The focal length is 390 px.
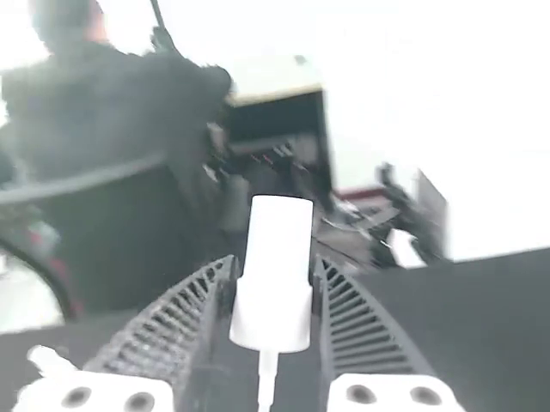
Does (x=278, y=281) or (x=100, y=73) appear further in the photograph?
(x=100, y=73)

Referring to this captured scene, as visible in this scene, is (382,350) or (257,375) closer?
(382,350)

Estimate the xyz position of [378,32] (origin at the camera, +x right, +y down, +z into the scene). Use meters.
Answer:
(0.430, -0.670, 1.547)

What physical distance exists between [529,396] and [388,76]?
4.763 ft

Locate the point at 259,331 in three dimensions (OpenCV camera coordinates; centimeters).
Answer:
(-0.3, 4.0, 11.9)

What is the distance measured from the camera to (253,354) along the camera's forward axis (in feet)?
1.62

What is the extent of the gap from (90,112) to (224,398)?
54.7 centimetres

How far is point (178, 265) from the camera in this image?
83.0cm

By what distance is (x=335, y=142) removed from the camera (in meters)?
1.92

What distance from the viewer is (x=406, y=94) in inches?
58.20

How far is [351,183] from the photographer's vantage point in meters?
2.00

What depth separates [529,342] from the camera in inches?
17.01

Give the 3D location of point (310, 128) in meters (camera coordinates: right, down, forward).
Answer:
(0.191, -0.342, 1.823)

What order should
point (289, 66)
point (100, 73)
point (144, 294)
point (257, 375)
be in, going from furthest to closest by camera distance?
point (289, 66) > point (144, 294) > point (100, 73) > point (257, 375)

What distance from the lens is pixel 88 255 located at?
2.431 ft

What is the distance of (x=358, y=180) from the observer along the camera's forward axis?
1977mm

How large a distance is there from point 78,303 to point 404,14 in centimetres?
132.4

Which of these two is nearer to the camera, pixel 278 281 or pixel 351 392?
pixel 351 392

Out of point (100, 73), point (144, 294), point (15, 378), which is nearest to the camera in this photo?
point (15, 378)

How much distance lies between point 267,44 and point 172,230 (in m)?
1.22

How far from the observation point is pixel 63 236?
0.71m

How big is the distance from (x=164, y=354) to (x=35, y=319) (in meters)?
1.95

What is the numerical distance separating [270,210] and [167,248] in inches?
28.28
